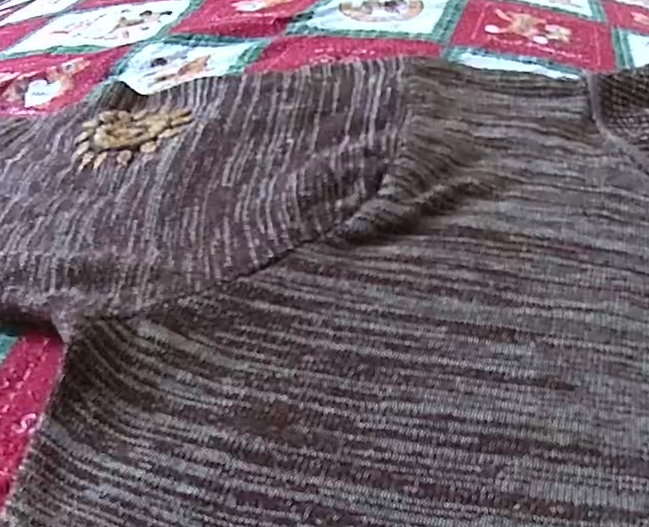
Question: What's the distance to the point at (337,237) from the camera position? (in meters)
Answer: It's 0.178 meters away.

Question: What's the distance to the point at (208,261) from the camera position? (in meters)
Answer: It's 0.174 meters away.

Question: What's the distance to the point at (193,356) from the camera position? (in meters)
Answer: It's 0.147 meters away.

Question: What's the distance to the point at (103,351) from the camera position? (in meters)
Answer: It's 0.145 meters away.

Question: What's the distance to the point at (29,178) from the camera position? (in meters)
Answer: It's 0.237 meters away.

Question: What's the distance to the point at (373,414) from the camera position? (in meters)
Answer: It's 0.130 meters away.

